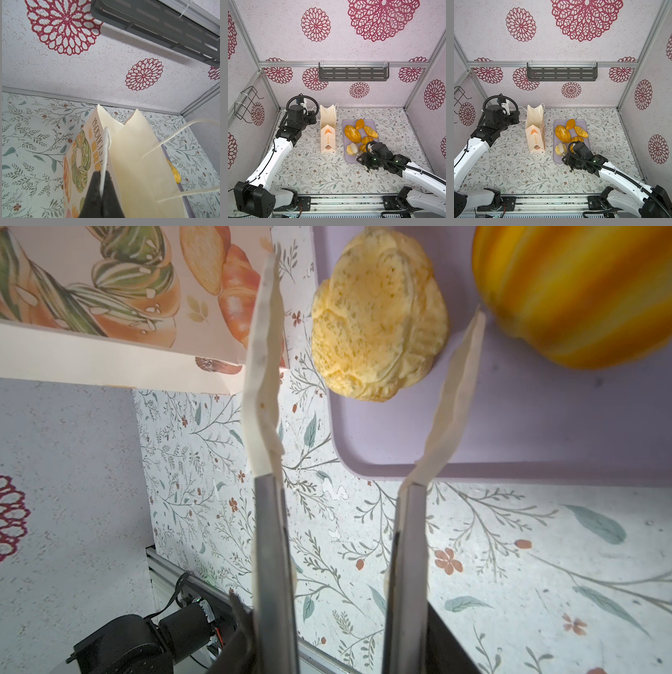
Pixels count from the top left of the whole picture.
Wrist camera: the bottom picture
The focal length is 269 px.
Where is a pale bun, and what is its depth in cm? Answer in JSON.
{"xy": [378, 330], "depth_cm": 13.7}
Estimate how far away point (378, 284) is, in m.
0.134
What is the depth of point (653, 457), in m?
0.119
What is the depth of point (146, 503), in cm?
63.2
